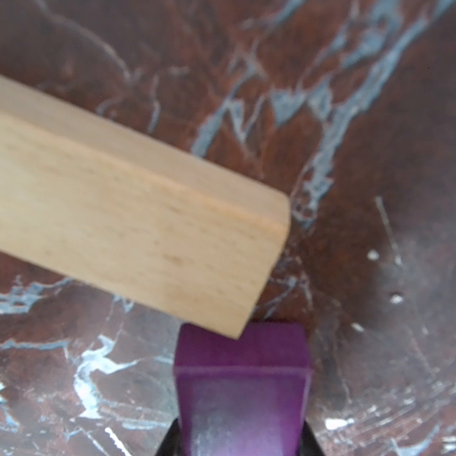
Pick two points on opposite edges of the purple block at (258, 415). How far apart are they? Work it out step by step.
Real span ≈ 2.9 cm
Opposite edges: (179, 417), (304, 414)
Apparent span = √((304 − 179)² + (417 − 414)²) = 125 px
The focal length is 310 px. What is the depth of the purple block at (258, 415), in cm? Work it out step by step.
Distance from the camera = focal length × real span / apparent span = 310 × 2.9 / 125 = 7.2 cm
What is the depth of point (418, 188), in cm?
5.6
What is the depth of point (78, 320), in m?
0.085
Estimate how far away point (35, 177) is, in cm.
4.9
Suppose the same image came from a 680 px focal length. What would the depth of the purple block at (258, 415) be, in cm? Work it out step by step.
Distance from the camera = focal length × real span / apparent span = 680 × 2.9 / 125 = 15.8 cm
